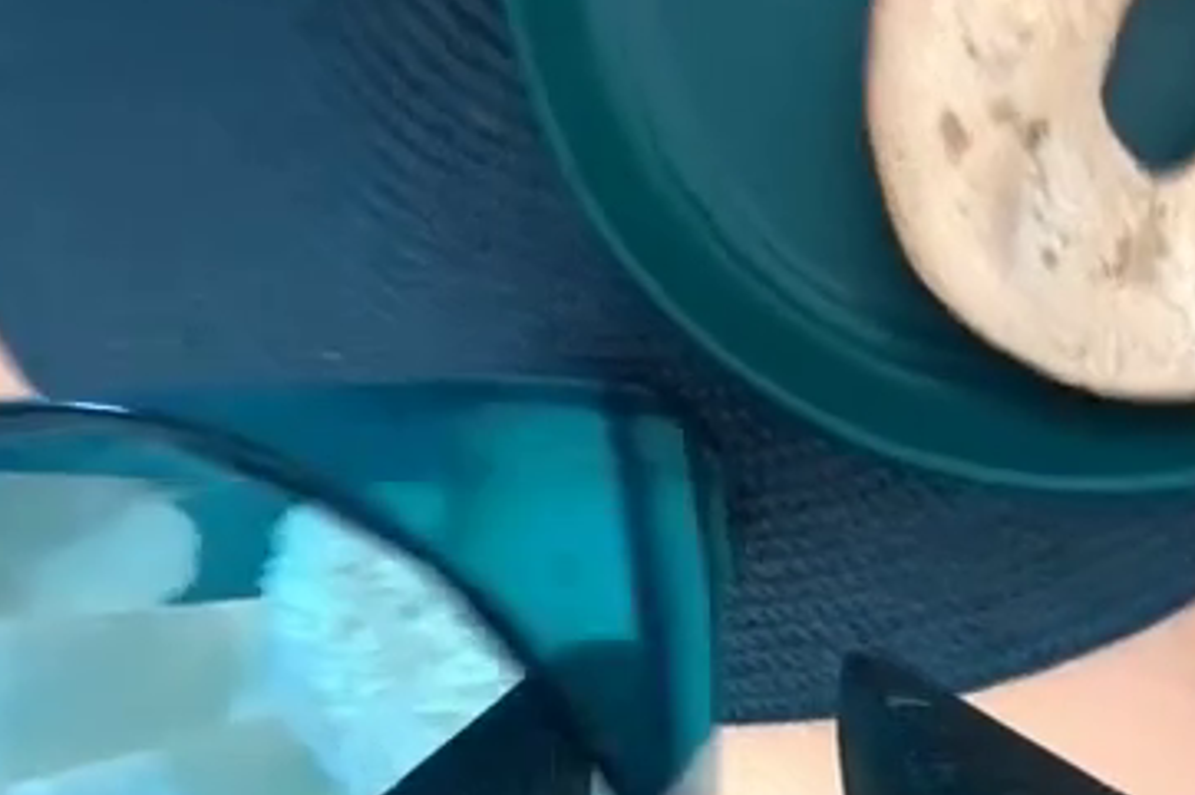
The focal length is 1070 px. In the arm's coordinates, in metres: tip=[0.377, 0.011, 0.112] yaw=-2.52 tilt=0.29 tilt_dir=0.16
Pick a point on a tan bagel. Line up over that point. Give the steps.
Tan bagel: pixel (1180, 285)
Where the gripper would land: (809, 478)
Error right in the picture ~ 0.061 m
Error up in the picture ~ 0.039 m
Picture right, in the arm's axes = (cos(yaw), sin(yaw)) = (cos(-2.52), sin(-2.52)) = (-0.813, -0.582)
Picture up, in the arm's axes = (-sin(yaw), cos(yaw)) = (0.582, -0.813)
Move = error right * picture right + error up * picture up = 0.061 * (-0.813, -0.582) + 0.039 * (0.582, -0.813) = (-0.027, -0.067) m
Target = tip + move = (0.377, 0.011) + (-0.027, -0.067) = (0.350, -0.056) m
Distance to move = sqrt((-0.027)**2 + (-0.067)**2) = 0.072 m
Lined up to begin with (within 0.02 m)? 0.072 >= 0.02, so no
